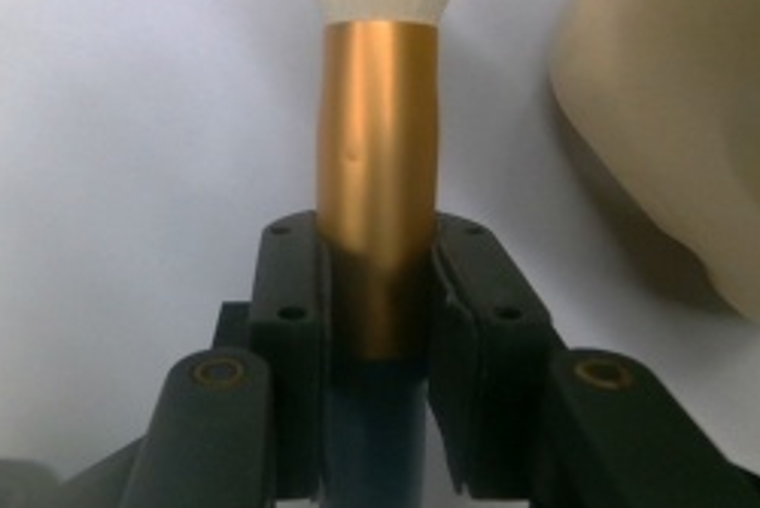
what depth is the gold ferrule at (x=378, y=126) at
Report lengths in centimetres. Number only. 7.5
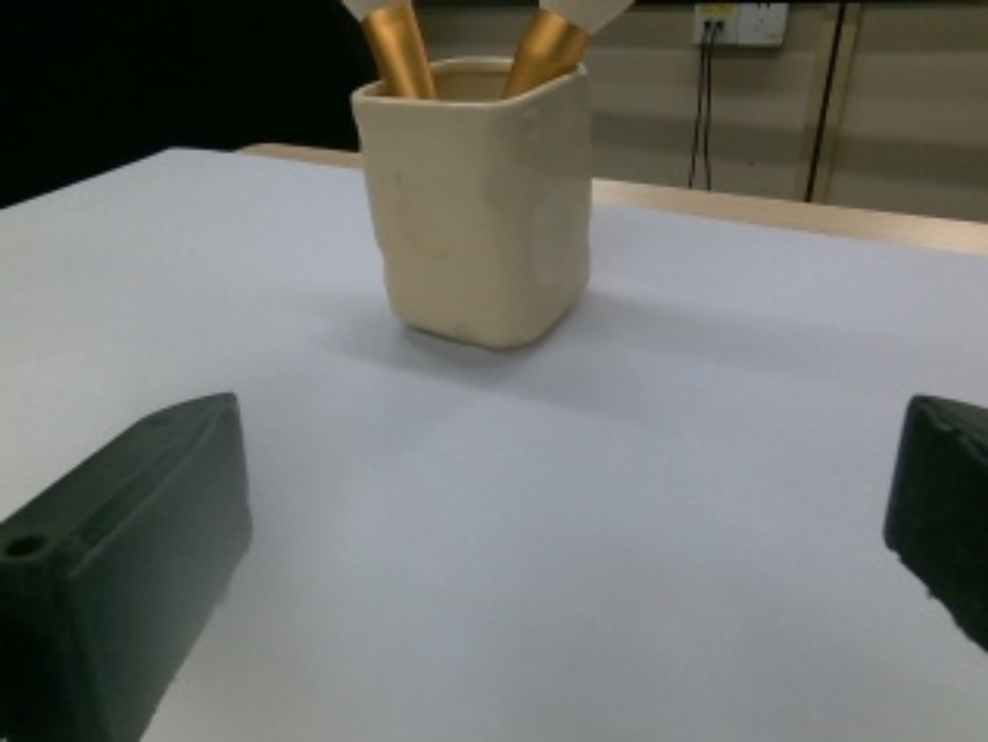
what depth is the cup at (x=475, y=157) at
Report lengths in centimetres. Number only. 25.0
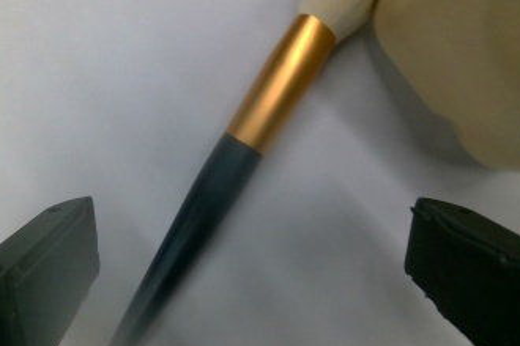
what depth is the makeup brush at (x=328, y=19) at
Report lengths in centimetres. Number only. 10.8
